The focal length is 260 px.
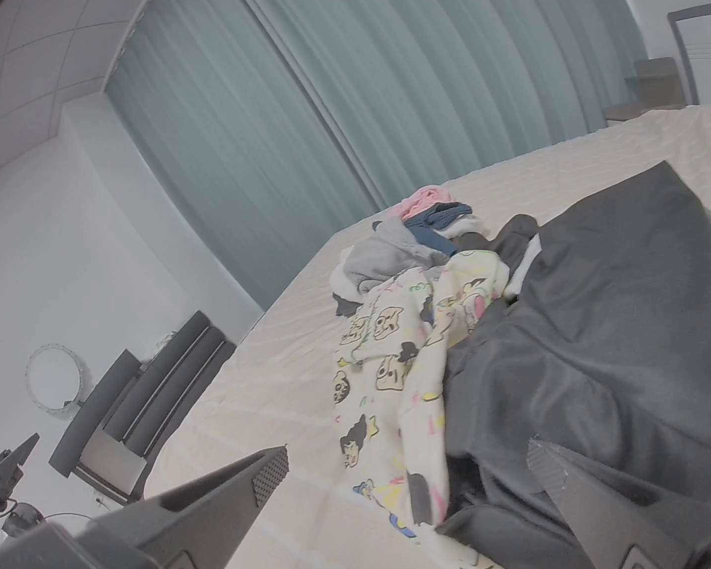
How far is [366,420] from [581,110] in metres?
1.635

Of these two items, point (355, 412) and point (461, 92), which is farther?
point (461, 92)

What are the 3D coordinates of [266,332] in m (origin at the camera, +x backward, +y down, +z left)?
(-0.816, 0.149, 0.290)

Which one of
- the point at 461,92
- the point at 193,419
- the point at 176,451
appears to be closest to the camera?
the point at 176,451

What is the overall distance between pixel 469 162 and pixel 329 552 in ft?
5.077

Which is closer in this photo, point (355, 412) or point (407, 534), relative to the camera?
point (407, 534)

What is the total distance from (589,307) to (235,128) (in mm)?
2057

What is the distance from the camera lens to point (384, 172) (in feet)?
4.757

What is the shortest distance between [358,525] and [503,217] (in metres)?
0.592

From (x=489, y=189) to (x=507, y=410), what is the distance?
0.792m

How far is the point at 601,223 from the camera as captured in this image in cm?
12.0

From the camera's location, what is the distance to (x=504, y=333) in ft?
0.426

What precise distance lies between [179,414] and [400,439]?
218.1 cm

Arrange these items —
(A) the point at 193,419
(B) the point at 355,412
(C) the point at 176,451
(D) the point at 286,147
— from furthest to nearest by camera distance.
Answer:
(D) the point at 286,147, (A) the point at 193,419, (C) the point at 176,451, (B) the point at 355,412

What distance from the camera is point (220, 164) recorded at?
1.781 metres

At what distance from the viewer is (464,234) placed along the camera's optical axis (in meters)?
0.436

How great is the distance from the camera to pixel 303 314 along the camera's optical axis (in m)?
0.734

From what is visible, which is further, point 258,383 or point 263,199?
point 263,199

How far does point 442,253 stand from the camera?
16.99 inches

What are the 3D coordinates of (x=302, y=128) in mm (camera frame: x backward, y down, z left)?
(-1458, -932, 340)

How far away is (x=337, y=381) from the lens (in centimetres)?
32.2

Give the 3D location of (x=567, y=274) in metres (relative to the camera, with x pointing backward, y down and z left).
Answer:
(-0.120, -0.010, -0.123)

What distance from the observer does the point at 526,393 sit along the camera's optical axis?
101 millimetres
